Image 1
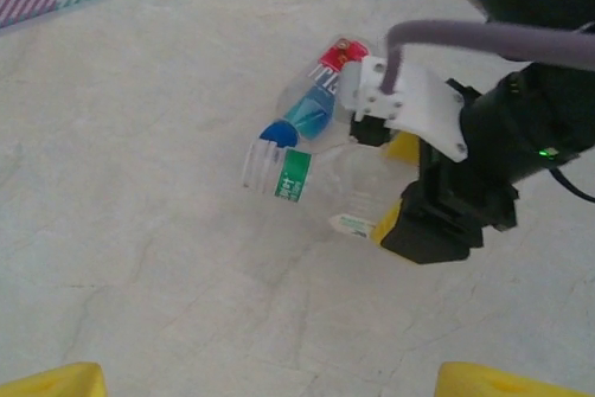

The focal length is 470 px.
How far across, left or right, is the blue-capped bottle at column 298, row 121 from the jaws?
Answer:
right: 2.9 centimetres
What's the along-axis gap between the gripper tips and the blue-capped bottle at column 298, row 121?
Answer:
around 36.2 centimetres
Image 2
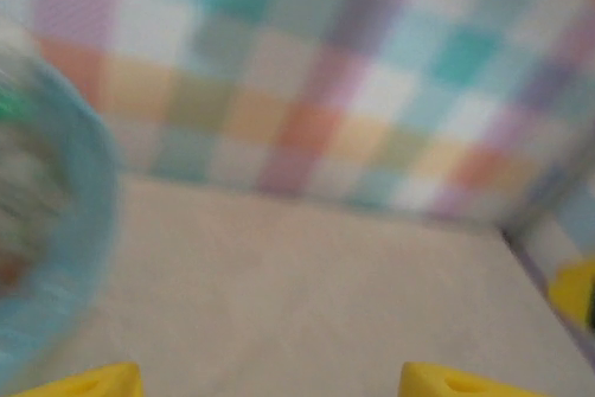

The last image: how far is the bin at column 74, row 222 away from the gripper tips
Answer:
around 20.9 centimetres
